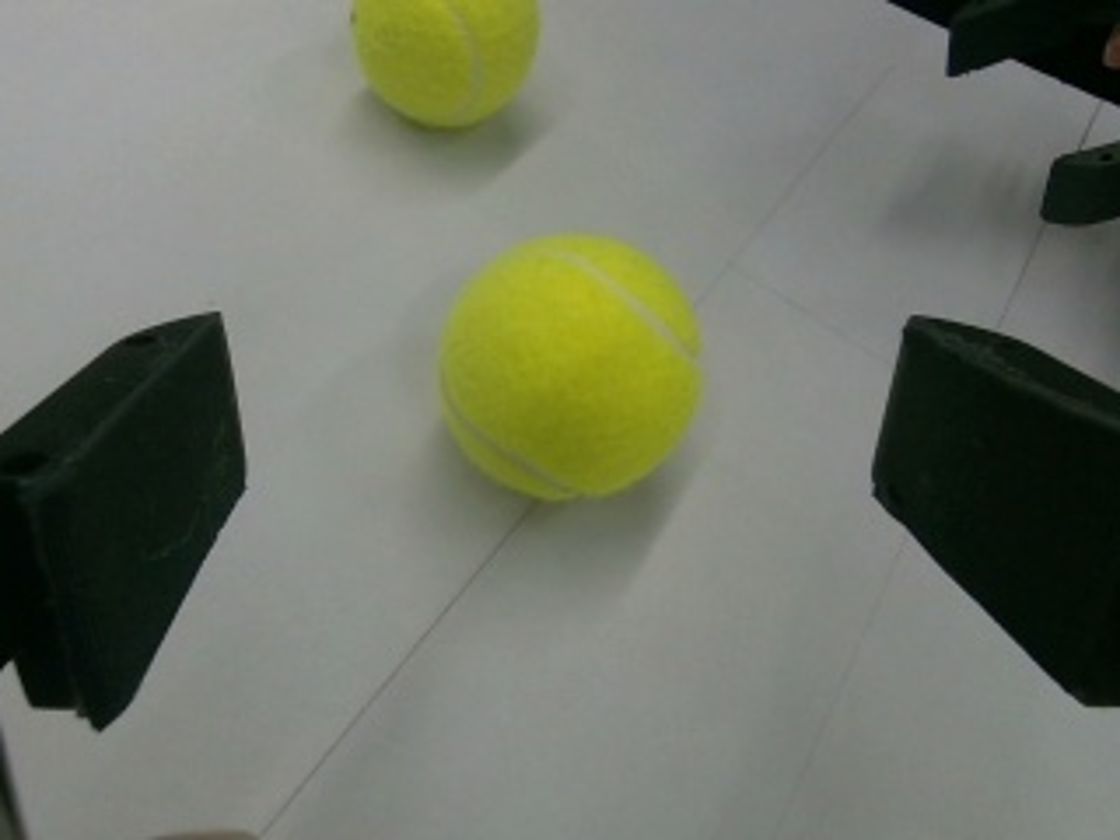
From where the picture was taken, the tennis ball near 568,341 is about 16.5 centimetres away.
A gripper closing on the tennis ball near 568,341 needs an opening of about 6.0 centimetres.
